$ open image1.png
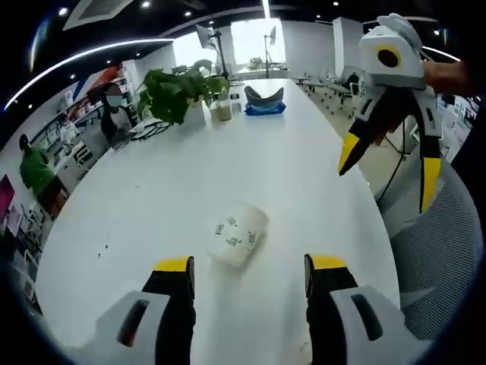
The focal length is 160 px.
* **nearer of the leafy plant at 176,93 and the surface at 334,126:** The leafy plant at 176,93
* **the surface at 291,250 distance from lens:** 22.9 centimetres
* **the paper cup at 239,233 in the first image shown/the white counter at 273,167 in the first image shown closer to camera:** The paper cup
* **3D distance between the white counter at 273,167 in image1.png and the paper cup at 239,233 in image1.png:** 21.6 centimetres
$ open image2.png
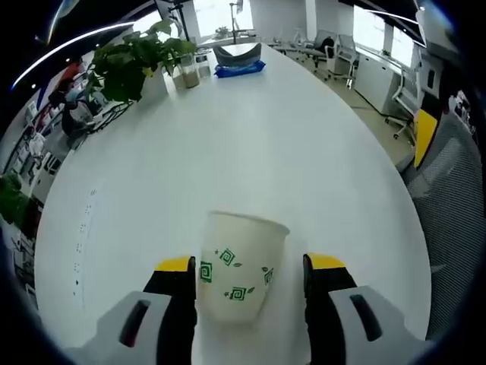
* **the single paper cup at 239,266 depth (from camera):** 8.4 centimetres
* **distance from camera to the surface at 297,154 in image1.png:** 40.5 centimetres
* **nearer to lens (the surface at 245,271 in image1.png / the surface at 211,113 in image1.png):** The surface at 245,271 in image1.png
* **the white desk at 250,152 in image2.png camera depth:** 23.7 centimetres
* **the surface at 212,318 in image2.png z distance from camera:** 7.9 centimetres
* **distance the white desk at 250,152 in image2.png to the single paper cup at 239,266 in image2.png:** 18.0 centimetres
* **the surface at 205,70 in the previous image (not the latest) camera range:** 52.6 centimetres
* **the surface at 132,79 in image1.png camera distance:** 369.4 centimetres
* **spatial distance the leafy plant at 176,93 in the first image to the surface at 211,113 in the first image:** 22.3 centimetres
